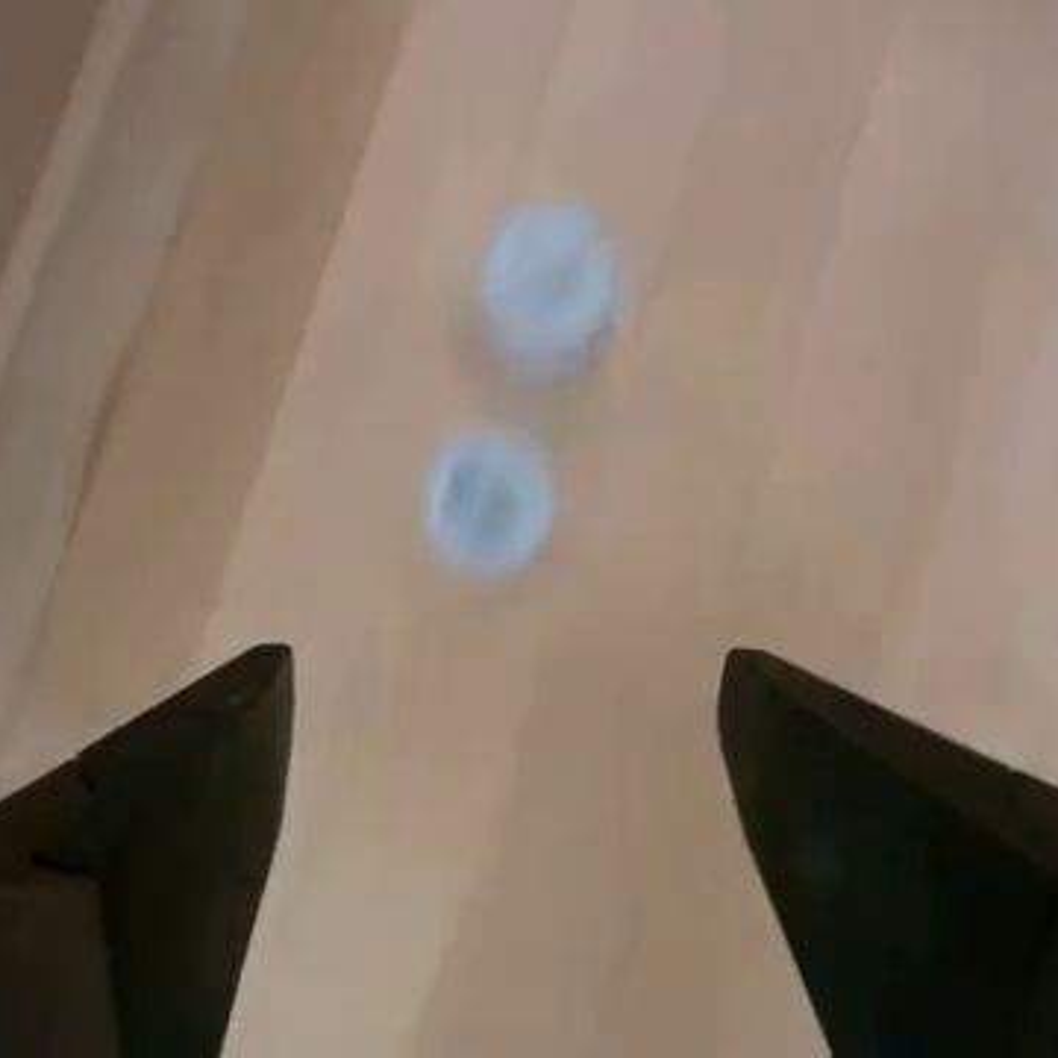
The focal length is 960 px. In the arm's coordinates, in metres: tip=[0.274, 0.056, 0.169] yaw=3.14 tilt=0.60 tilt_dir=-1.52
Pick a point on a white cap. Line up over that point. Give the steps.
White cap: pixel (551, 263)
Going straight down, the gripper lands at: (480, 752)
Gap right in the picture: about 0.018 m
Gap up in the picture: about 0.111 m
Picture right, in the arm's axes = (cos(yaw), sin(yaw)) = (cos(3.14), sin(3.14)) = (-1.000, 0.002)
Picture up, in the arm's axes = (-sin(yaw), cos(yaw)) = (-0.002, -1.000)
Move = gap right * picture right + gap up * picture up = 0.018 * (-1.000, 0.002) + 0.111 * (-0.002, -1.000) = (-0.018, -0.111) m
New position = tip + move = (0.274, 0.056) + (-0.018, -0.111) = (0.256, -0.055) m
Distance to move = sqrt((-0.018)^2 + (-0.111)^2) = 0.112 m
Lined up before the move (within 0.02 m)? 0.112 >= 0.02, so no
